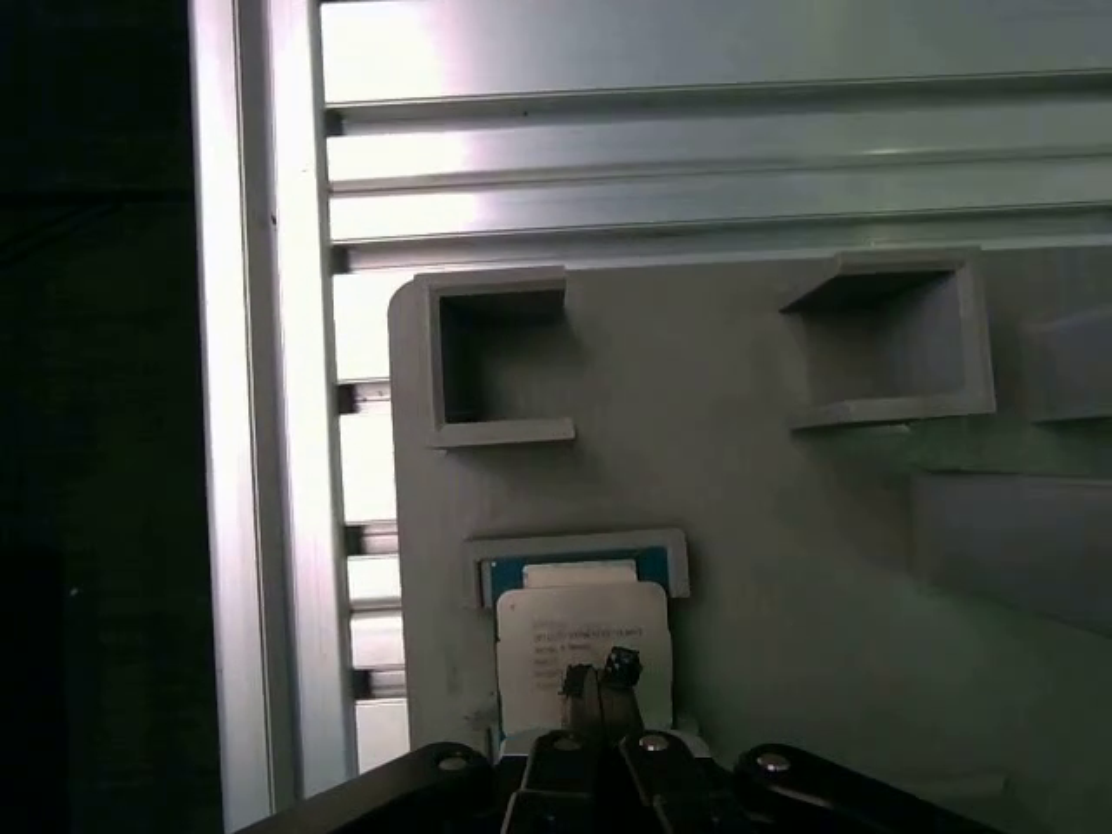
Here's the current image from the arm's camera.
Question: Give the depth of the grey holder at <893, 329> relative to the camera. Give it in cm. Round it.
Answer: 18 cm.

Question: Would the grey holder at <893, 329> go between two walls 2 cm apart? True or false?
Answer: False.

